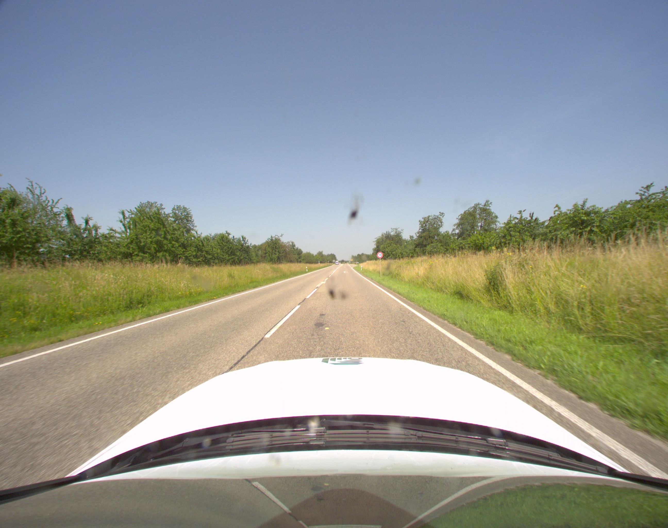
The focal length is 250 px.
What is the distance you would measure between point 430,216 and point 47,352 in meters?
53.4

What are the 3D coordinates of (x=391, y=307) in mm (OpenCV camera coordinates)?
(1786, 1535, 8538)

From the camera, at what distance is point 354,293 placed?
12.8 meters

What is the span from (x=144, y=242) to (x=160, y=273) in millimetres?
11709

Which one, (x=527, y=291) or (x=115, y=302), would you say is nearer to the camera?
(x=527, y=291)

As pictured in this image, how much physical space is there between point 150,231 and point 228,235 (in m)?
35.4

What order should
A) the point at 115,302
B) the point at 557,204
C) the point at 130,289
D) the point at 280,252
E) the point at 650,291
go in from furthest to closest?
the point at 280,252 > the point at 557,204 > the point at 130,289 > the point at 115,302 > the point at 650,291

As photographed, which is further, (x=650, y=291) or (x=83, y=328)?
(x=83, y=328)

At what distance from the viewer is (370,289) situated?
1456cm

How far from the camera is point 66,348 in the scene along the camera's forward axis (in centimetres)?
483

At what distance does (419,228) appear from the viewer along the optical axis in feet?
175

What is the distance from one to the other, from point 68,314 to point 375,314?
9.14 metres

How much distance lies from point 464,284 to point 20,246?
838 inches

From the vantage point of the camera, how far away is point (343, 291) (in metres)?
13.9

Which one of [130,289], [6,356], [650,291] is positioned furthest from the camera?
[130,289]

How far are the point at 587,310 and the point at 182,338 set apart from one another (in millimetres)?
8448

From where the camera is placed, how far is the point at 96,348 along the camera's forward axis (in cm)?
482

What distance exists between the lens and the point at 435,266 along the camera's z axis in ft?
53.8

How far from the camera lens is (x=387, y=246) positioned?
78559 mm

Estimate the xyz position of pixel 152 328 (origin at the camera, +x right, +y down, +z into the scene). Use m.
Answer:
(-4.73, 1.64, 6.34)

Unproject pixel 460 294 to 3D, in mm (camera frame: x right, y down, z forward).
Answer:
(4840, 1241, 9902)

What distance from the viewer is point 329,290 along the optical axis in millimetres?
14644

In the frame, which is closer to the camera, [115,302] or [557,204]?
[115,302]
